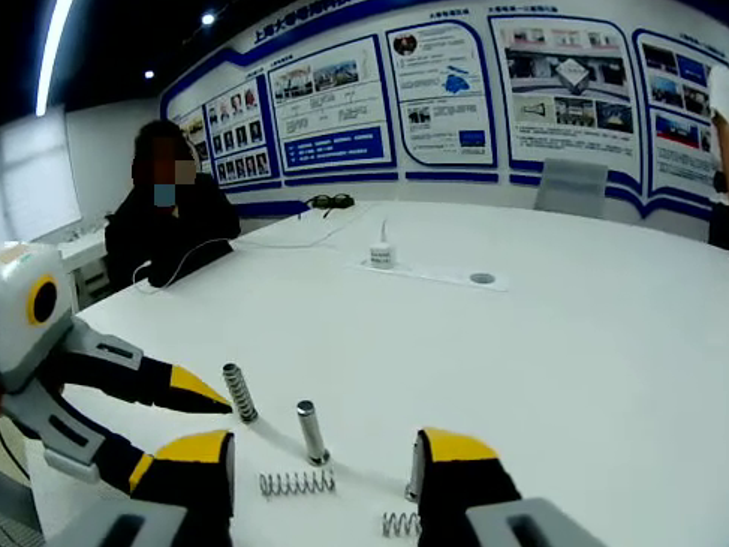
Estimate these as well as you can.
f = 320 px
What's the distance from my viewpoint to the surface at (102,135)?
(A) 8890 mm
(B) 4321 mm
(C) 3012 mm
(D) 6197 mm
C
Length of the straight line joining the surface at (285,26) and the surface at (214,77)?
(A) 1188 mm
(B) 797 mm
A
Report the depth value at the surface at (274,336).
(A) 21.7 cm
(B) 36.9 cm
B
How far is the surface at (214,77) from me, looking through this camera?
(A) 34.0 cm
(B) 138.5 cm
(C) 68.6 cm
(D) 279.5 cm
D
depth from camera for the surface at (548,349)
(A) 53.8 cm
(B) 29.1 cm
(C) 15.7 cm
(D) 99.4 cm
B
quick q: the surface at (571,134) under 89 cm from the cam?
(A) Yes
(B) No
B
